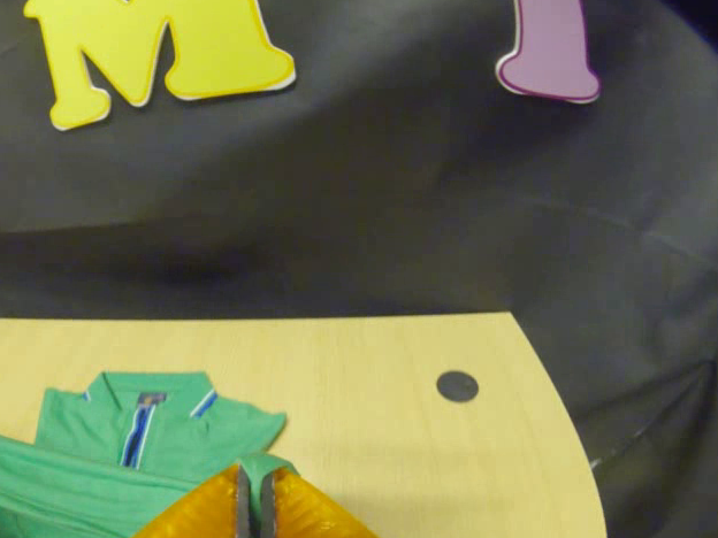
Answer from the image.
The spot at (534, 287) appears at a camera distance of 53.2 centimeters.
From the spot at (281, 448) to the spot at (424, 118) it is 43.3 centimeters.
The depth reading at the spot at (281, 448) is 33.1 centimeters.
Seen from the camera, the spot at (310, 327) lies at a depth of 51.7 centimeters.
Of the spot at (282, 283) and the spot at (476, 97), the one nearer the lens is the spot at (476, 97).
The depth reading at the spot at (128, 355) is 42.6 centimeters.
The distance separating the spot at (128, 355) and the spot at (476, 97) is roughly 58.9 centimeters.
